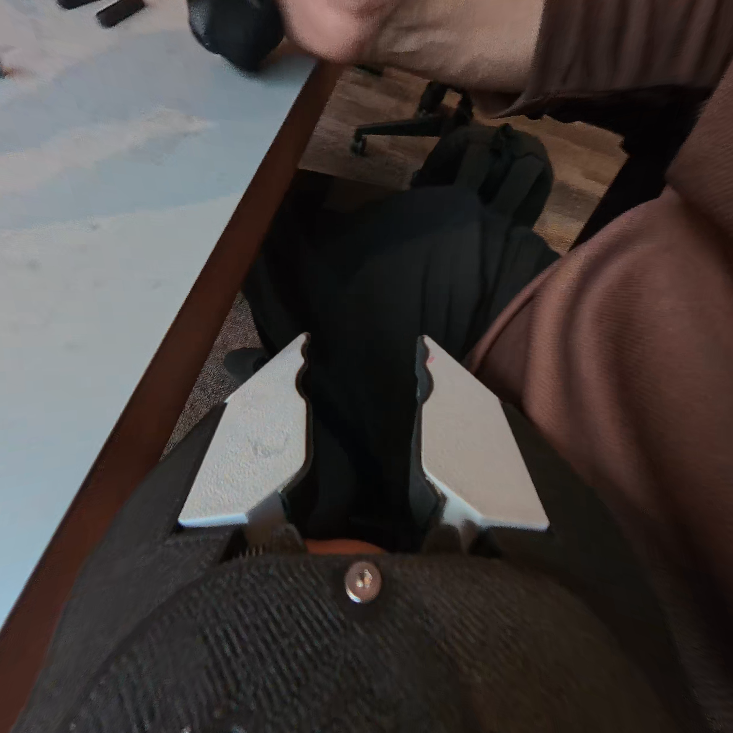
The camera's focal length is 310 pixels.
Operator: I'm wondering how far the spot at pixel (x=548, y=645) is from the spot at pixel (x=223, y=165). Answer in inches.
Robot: 6.5 in
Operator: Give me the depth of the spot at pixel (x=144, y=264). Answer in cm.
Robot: 9.9 cm
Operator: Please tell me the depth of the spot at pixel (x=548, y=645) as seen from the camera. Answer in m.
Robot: 0.043 m
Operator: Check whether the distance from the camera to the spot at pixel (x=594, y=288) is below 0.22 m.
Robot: Yes
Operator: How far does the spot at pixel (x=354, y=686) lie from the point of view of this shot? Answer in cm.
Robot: 4.0 cm
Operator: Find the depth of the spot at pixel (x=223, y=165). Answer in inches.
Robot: 4.8 in
